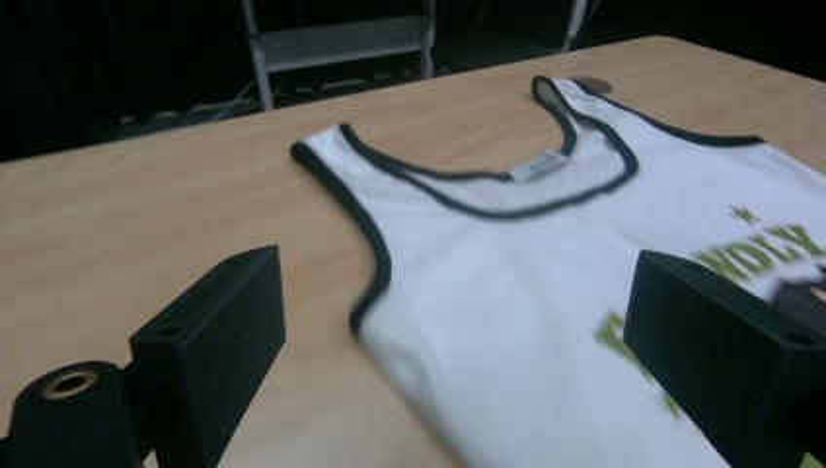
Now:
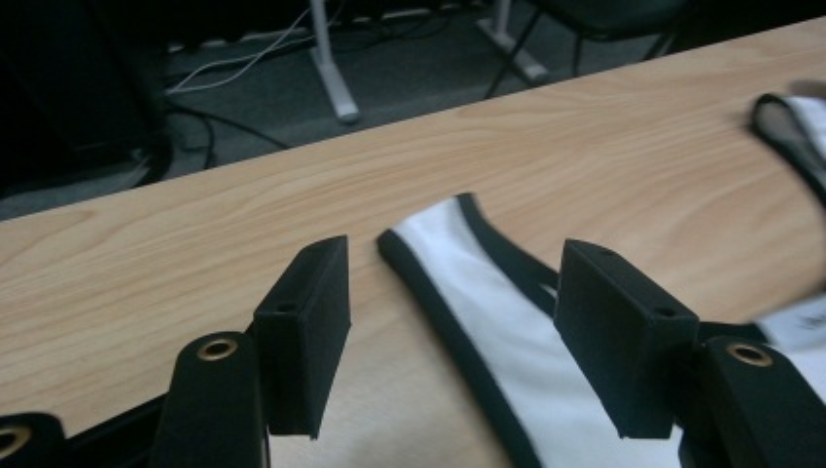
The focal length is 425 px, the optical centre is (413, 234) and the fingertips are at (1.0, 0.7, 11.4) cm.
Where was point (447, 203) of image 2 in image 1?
[333, 130]
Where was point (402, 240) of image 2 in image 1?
[306, 146]
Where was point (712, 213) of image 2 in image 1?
[498, 134]
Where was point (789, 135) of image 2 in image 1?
[552, 99]
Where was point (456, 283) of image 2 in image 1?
[340, 165]
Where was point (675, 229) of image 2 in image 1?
[475, 142]
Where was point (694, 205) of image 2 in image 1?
[489, 132]
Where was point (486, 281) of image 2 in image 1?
[355, 162]
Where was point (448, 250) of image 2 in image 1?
[334, 151]
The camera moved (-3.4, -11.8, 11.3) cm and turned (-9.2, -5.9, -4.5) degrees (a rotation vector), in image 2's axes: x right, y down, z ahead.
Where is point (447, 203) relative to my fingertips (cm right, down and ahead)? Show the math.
Same point in image 1: (333, 130)
Lens distortion: small
Without the rotation = (333, 130) rotated by (9.2, 5.9, 4.5) degrees = (386, 51)
Disparity in y = 51 − 203 = -152 px
Pixels from centre = 51 − 234 = -183 px
Depth = (focal length × move down − pixels from centre × move ahead) ÷ disparity = (425 × (-11.8) − (-183) × 11.3) ÷ (-152) = (-5015 − (-2067.9)) ÷ (-152) = -2947.1 ÷ (-152) = 19.4 cm
Right of the camera = (x − centre x) × depth ÷ focal length = (447 − 413) × 19.4 ÷ 425 = 1.6 cm
Down from the camera = (y − centre y) × depth ÷ focal length = (203 − 234) × 19.4 ÷ 425 = -1.4 cm
Offset = (right, down, depth) − fingertips = (1.6, -1.4, 19.4) − (1.0, 0.7, 11.4) = (0.6, -2.1, 8.0) cm
Between the fingers? no
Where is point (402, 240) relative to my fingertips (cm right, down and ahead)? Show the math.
Same point in image 1: (306, 146)
Lens distortion: small
Without the rotation = (306, 146) rotated by (9.2, 5.9, 4.5) degrees = (358, 67)
Disparity in y = 67 − 240 = -173 px
Pixels from centre = 67 − 234 = -167 px
Depth = (focal length × move down − pixels from centre × move ahead) ÷ disparity = (425 × (-11.8) − (-167) × 11.3) ÷ (-173) = (-5015 − (-1887.1)) ÷ (-173) = -3127.9 ÷ (-173) = 18.1 cm
Right of the camera = (x − centre x) × depth ÷ focal length = (402 − 413) × 18.1 ÷ 425 = -0.5 cm
Down from the camera = (y − centre y) × depth ÷ focal length = (240 − 234) × 18.1 ÷ 425 = 0.3 cm
Offset = (right, down, depth) − fingertips = (-0.5, 0.3, 18.1) − (1.0, 0.7, 11.4) = (-1.5, -0.4, 6.7) cm
Between the fingers? no
